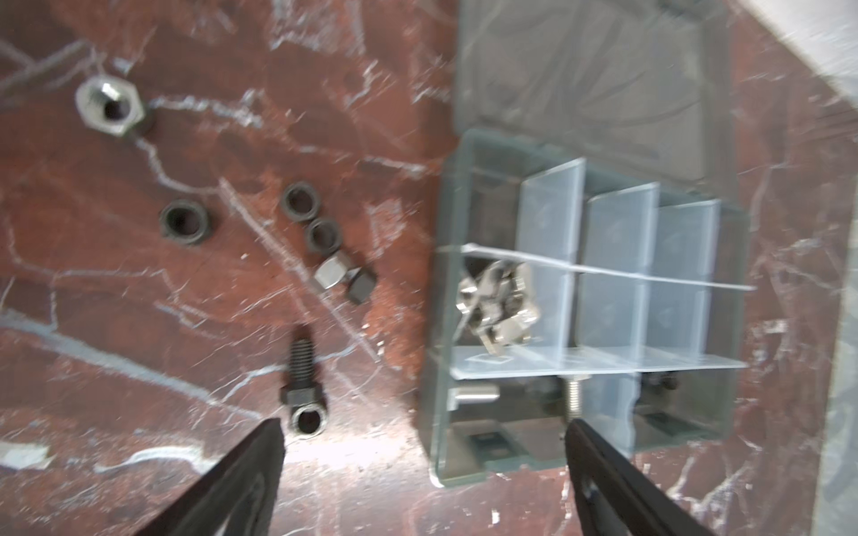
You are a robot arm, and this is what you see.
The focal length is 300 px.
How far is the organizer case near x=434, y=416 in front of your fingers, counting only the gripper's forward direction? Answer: Still 5.9 cm.
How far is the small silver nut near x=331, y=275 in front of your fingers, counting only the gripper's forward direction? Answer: Still 9.2 cm.
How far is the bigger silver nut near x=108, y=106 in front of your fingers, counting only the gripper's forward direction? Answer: Still 10.9 cm.
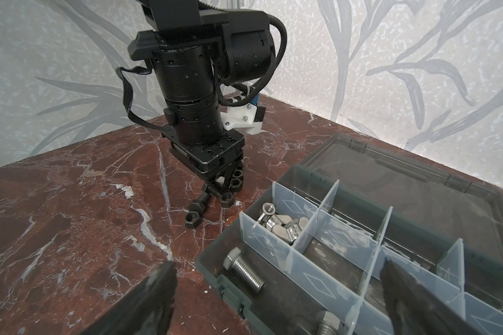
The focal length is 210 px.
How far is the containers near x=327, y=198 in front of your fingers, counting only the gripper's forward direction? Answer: Still 15.9 cm.
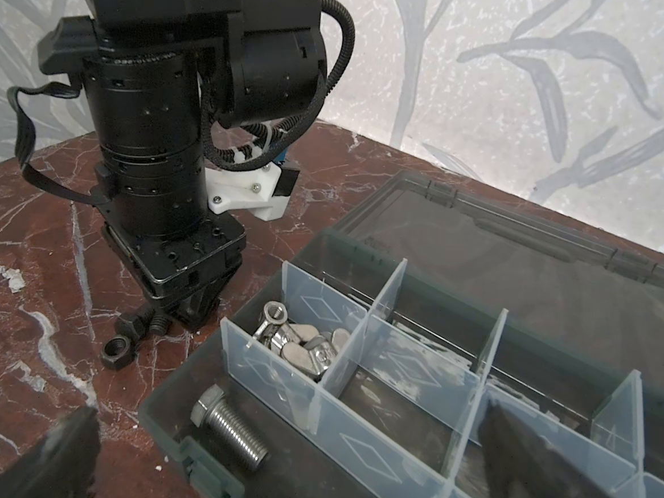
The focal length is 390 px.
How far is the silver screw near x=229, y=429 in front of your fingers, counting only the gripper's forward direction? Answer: Still 8.9 cm.
